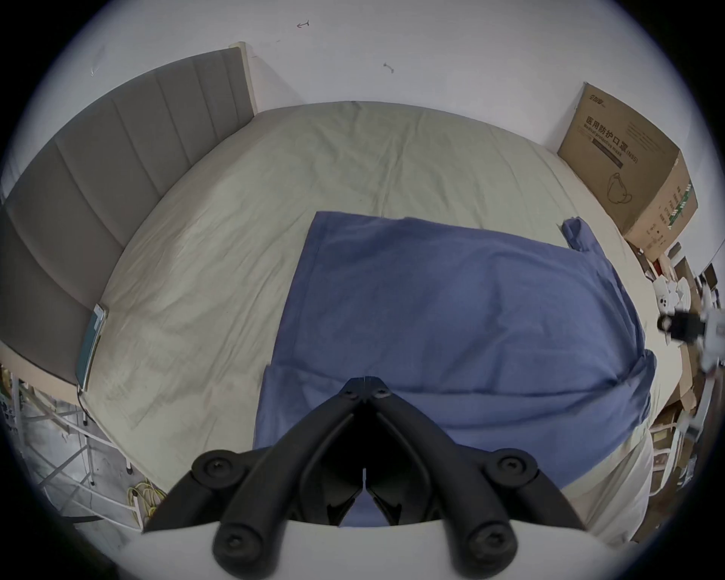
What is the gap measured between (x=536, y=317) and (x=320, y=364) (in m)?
0.257

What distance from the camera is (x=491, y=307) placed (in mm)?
214

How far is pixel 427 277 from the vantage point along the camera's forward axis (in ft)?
0.750

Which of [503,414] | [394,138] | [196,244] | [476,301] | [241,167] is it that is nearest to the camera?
[503,414]

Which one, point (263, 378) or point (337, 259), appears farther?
point (337, 259)

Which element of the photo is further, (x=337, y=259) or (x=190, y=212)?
(x=190, y=212)

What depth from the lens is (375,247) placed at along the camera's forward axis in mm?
251

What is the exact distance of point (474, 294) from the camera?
22.3 cm

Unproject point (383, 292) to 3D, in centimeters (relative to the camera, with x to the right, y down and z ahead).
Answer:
(2.2, 0.2, 22.0)

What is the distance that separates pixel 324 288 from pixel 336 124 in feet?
1.762

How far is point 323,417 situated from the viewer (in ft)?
0.238

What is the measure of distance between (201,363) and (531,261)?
427 mm

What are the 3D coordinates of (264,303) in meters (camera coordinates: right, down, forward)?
(-0.105, 0.013, 0.214)

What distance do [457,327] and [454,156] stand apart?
0.413 m

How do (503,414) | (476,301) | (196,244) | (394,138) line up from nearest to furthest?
(503,414)
(476,301)
(196,244)
(394,138)

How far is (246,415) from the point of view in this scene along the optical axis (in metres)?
0.156

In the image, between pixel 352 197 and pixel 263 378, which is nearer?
pixel 263 378

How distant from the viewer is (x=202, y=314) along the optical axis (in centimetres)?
20.4

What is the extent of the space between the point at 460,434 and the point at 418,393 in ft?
0.185

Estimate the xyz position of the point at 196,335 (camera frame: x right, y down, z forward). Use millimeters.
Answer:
(-186, 50, 192)

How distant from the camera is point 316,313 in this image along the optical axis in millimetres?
208

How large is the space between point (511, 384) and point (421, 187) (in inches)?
12.12

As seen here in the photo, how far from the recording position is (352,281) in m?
0.226
